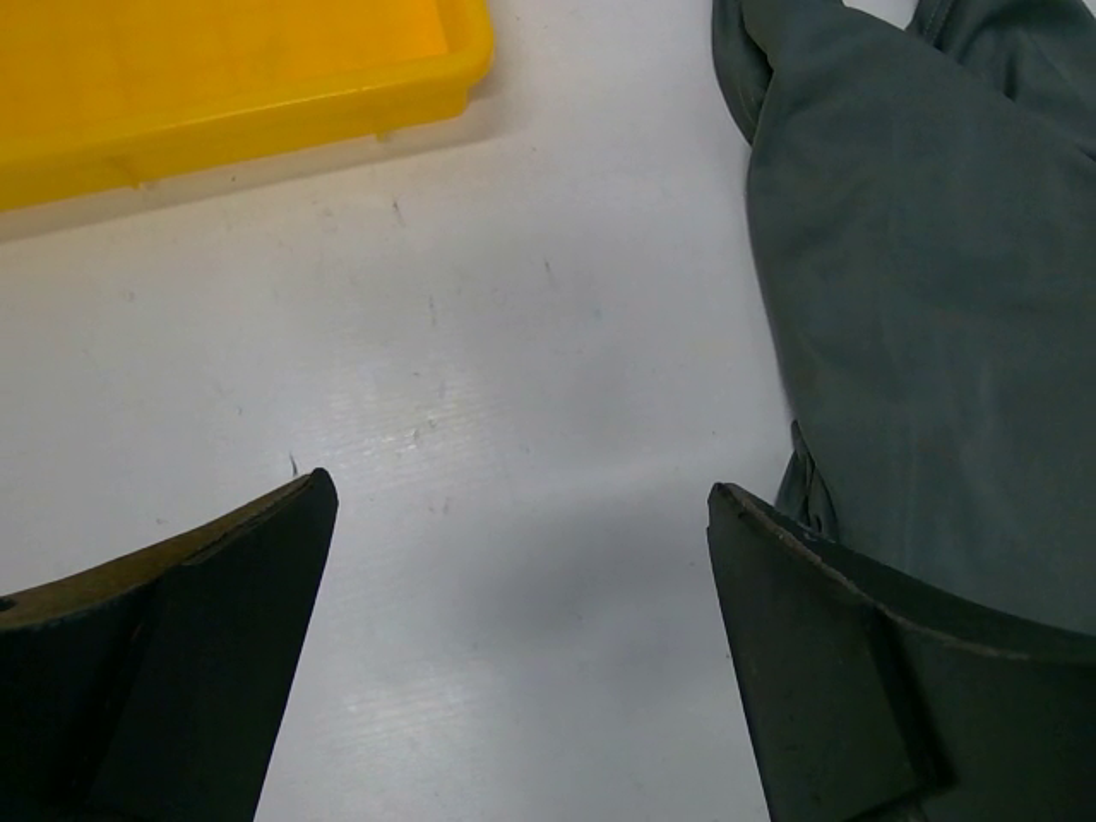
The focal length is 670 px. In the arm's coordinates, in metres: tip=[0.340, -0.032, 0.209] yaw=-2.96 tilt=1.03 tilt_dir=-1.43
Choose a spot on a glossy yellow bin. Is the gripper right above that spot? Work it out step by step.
Glossy yellow bin: at (124, 93)
Spot straight below the gripper: (506, 504)
Gap right in the picture ~ -0.205 m
Gap up in the picture ~ 0.209 m
Picture right, in the arm's axes = (cos(yaw), sin(yaw)) = (cos(-2.96), sin(-2.96)) = (-0.984, -0.181)
Picture up, in the arm's axes = (-sin(yaw), cos(yaw)) = (0.181, -0.984)
Move = gap right * picture right + gap up * picture up = -0.205 * (-0.984, -0.181) + 0.209 * (0.181, -0.984) = (0.240, -0.169) m
Goal = tip + move = (0.340, -0.032) + (0.240, -0.169) = (0.580, -0.201) m
Distance to move = sqrt(0.240**2 + (-0.169)**2) = 0.294 m
Lined up (within 0.02 m)? 0.294 >= 0.02, so no
